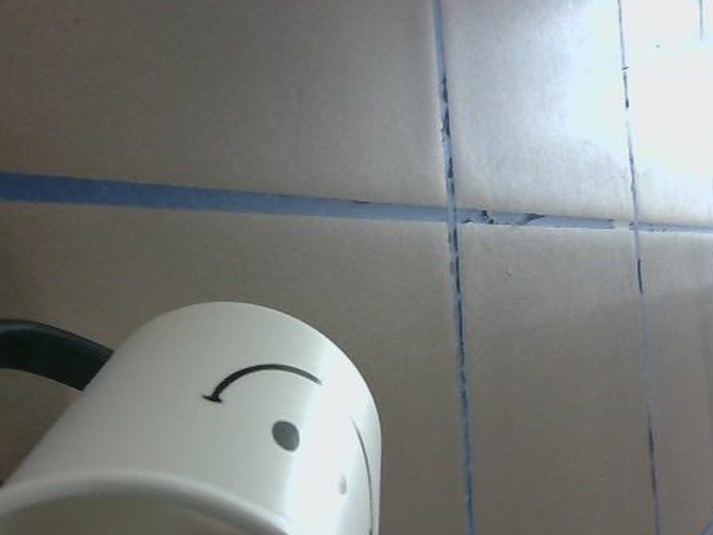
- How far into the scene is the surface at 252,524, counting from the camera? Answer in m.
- The depth is 0.121 m.
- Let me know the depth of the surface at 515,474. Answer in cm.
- Approximately 49.3 cm.
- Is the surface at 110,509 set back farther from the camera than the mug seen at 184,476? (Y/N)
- Y
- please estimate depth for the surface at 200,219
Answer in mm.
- It's 311 mm away.
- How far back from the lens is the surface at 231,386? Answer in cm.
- About 15.0 cm from the camera.
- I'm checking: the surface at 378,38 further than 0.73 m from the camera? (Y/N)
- N
